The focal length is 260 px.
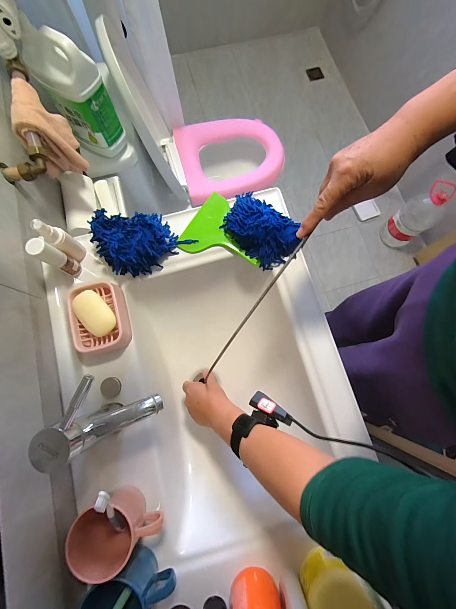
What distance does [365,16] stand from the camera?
1.206 m

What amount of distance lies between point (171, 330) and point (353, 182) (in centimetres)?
44.5

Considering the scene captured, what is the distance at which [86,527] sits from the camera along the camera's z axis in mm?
375

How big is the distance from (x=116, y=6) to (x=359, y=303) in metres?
1.014

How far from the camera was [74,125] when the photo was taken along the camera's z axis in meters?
0.598

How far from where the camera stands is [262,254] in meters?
0.497

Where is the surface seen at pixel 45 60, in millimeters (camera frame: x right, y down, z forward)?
(-343, -459, 495)

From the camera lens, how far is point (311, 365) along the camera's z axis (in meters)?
0.478

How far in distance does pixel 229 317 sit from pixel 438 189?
1073 mm

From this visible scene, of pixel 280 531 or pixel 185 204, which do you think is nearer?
pixel 280 531

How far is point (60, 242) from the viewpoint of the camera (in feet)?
1.472

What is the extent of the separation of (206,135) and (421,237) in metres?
1.115

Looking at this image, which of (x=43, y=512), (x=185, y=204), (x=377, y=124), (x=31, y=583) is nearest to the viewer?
(x=31, y=583)

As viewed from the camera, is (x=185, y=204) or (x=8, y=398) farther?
(x=185, y=204)

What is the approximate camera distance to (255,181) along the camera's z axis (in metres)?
1.018

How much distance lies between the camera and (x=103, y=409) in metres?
0.443

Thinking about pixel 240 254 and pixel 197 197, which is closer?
pixel 240 254

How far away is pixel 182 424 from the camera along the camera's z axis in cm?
57.7

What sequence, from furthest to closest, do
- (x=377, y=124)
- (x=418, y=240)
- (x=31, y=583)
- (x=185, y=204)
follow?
(x=418, y=240) → (x=377, y=124) → (x=185, y=204) → (x=31, y=583)

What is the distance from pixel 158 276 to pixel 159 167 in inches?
16.90

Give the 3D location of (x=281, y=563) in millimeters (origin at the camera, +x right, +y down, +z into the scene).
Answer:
(82, 398, 405)

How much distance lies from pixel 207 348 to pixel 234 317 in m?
0.100

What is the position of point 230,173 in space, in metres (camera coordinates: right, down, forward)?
(0.013, -0.561, 1.132)
